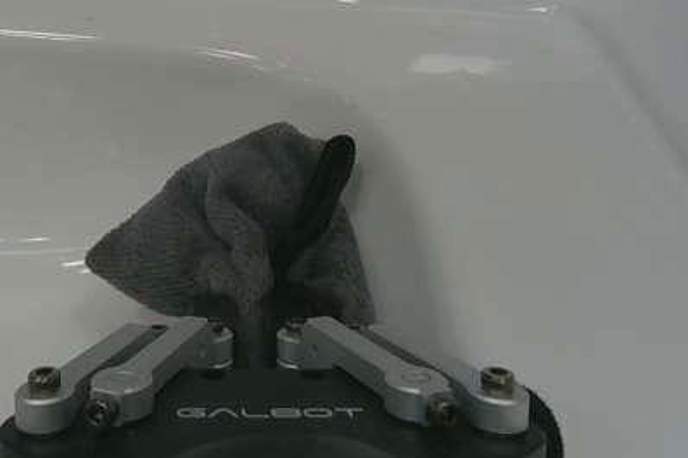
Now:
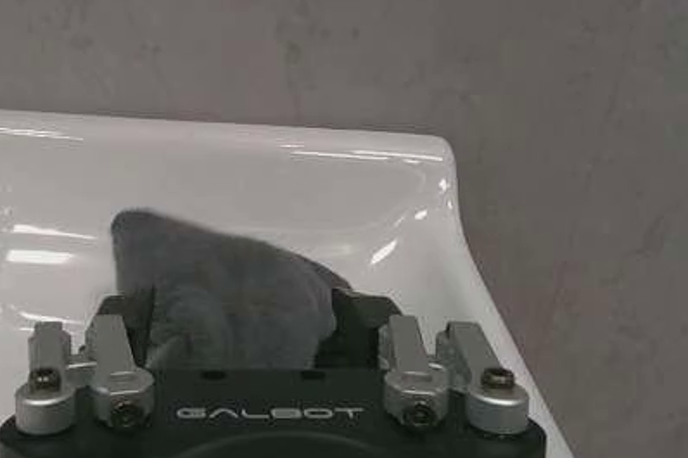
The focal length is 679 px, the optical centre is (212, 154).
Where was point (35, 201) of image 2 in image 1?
out of view
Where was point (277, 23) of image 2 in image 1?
out of view
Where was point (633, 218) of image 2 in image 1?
out of view
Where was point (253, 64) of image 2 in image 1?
out of view
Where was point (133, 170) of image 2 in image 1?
out of view
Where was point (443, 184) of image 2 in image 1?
out of view
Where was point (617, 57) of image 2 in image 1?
out of view
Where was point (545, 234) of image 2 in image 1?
out of view
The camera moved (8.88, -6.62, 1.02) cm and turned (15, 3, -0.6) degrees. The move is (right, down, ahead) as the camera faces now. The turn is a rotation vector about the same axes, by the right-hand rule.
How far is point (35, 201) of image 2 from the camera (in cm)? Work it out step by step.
Same point in image 1: out of view, so can't triangulate
Depth ≈ 32.9 cm
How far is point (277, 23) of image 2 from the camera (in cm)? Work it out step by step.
Same point in image 1: out of view, so can't triangulate
Depth ≈ 32.3 cm
